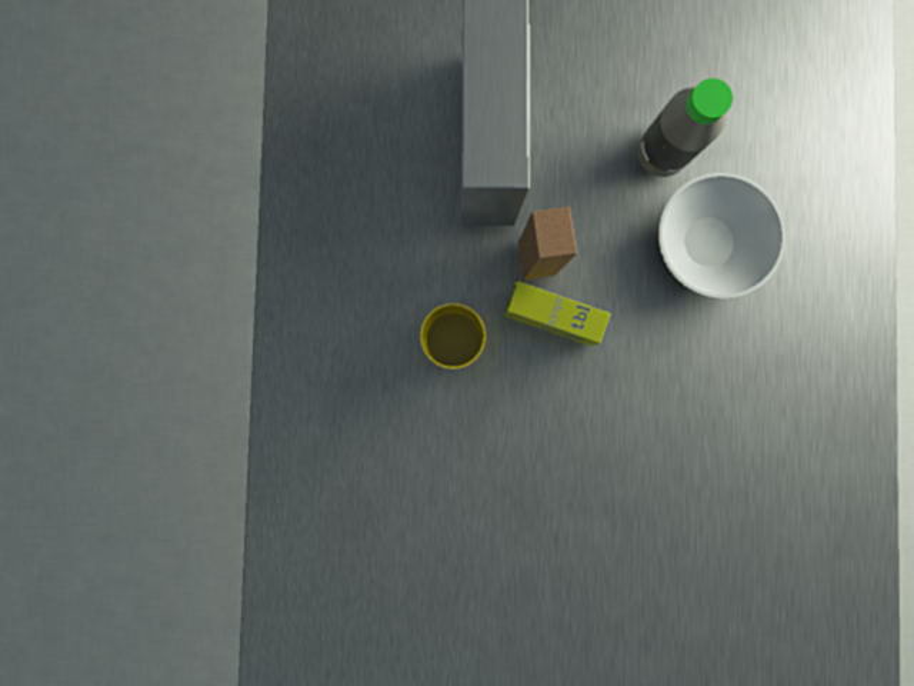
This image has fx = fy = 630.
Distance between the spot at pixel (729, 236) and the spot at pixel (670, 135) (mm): 124
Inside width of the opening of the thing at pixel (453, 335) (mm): 49
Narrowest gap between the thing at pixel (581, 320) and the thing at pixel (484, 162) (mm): 57
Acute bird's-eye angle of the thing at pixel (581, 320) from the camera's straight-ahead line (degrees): 73
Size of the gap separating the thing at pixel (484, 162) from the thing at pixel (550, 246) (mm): 15
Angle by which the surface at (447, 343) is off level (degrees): 0
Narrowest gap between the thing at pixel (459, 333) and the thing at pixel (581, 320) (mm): 24
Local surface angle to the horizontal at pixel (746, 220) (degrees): 36
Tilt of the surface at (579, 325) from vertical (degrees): 90
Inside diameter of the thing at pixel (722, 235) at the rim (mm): 103
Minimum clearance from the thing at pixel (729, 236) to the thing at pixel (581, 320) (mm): 66
